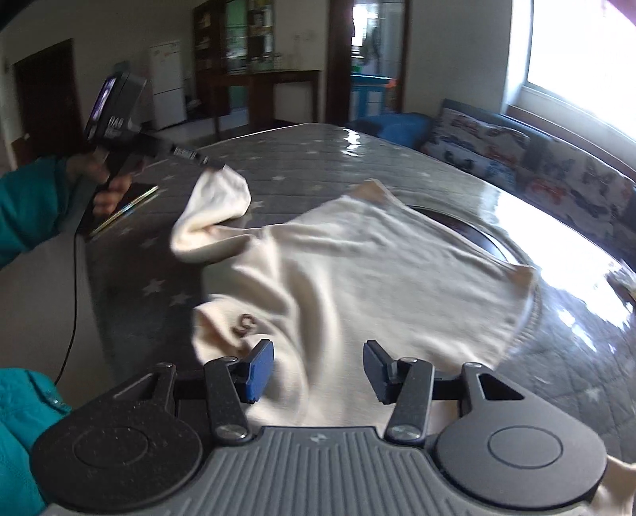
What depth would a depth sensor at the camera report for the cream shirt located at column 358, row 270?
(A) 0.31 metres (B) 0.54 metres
(A)
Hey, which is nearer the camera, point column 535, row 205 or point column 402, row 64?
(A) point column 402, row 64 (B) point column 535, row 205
(B)
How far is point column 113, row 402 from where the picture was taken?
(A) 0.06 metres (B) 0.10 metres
(A)
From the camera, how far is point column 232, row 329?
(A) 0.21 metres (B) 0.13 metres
(A)
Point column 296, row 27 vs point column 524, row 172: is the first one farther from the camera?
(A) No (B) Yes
(B)
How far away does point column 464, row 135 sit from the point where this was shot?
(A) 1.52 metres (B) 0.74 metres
(A)
